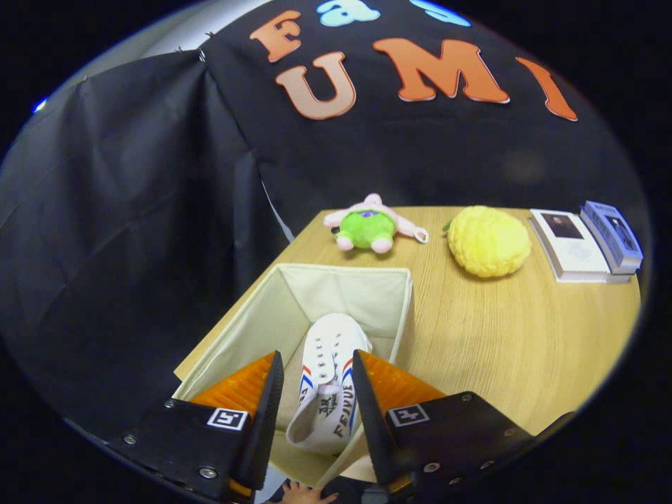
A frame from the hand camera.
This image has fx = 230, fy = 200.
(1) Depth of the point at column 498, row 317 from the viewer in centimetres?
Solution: It's 31.1 cm away.
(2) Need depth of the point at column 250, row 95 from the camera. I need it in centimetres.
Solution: The point at column 250, row 95 sits about 69.8 cm away.
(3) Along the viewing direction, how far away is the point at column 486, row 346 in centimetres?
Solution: 27.8 cm.
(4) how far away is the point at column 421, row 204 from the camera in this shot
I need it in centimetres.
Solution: I'd say 77.8 cm.
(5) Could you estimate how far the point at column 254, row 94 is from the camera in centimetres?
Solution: Approximately 69.3 cm.
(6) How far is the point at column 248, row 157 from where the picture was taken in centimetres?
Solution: Approximately 89.4 cm.
